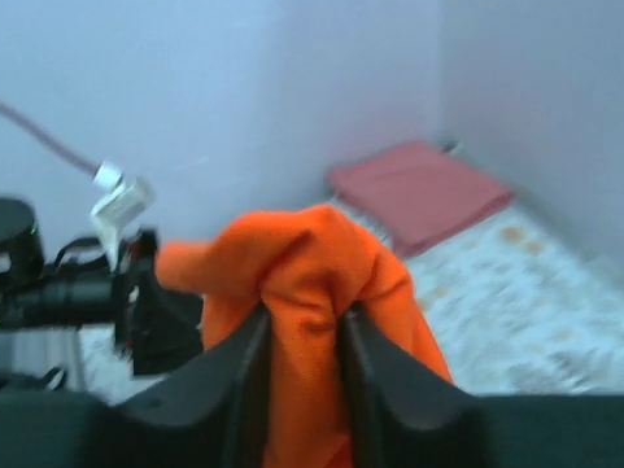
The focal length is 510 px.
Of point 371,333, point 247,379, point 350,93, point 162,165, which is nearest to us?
point 247,379

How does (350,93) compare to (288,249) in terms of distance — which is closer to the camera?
(288,249)

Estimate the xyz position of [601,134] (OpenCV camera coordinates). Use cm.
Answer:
(37.9, -13.1, 66.3)

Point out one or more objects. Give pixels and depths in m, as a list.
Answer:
- shirt (302, 256): 0.117 m

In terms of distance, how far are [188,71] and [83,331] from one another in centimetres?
41.9

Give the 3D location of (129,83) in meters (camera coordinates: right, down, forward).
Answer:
(-0.253, -0.208, 0.707)

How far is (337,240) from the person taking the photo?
0.387 ft

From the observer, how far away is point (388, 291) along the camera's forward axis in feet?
0.425

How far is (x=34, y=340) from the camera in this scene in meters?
0.775

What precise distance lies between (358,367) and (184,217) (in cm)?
80.7

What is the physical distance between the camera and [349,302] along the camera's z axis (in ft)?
0.412

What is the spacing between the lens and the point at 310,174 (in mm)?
928

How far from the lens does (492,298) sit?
0.701 meters

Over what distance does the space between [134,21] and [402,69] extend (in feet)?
1.457

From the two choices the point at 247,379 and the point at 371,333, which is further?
the point at 371,333

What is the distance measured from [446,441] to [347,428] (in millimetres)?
82

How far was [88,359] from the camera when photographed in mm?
731

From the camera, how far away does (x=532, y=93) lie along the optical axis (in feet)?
2.461
